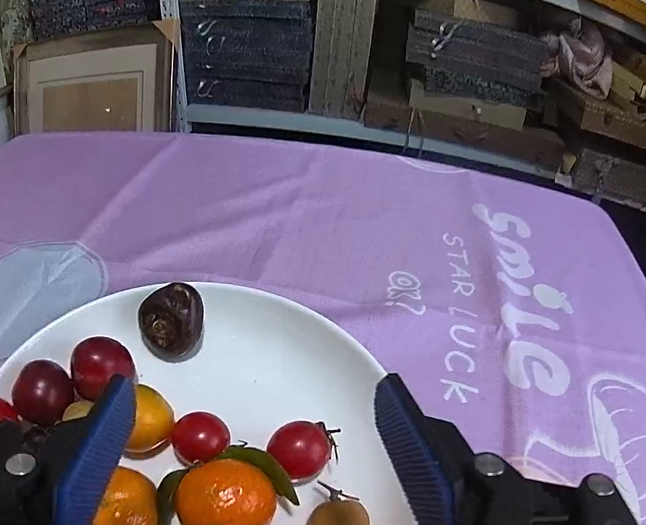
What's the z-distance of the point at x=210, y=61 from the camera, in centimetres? 112.1 cm.
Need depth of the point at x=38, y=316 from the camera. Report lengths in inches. 10.9 in.
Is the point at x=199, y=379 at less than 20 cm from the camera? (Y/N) N.
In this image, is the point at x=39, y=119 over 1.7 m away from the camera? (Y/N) N.
